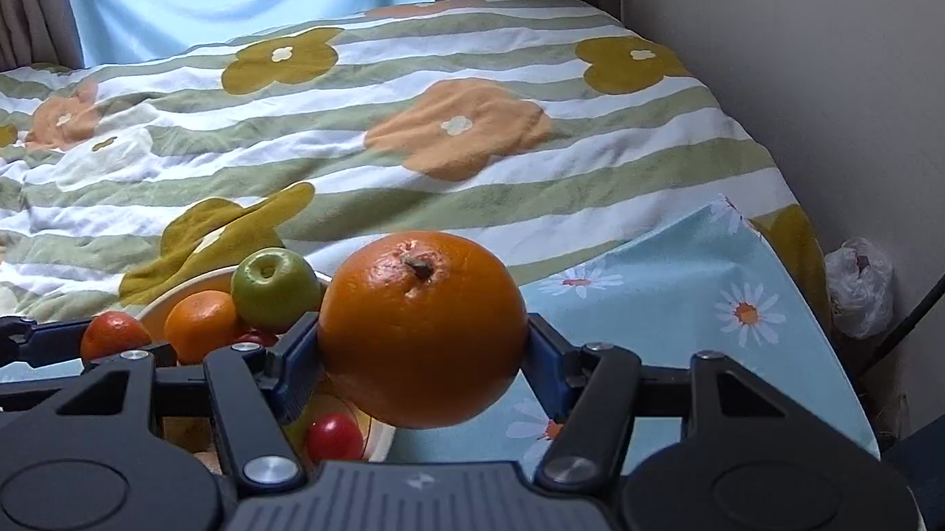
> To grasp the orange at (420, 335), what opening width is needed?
5.1 centimetres
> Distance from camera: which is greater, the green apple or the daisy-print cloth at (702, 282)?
The daisy-print cloth
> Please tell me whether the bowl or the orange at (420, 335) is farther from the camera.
The bowl
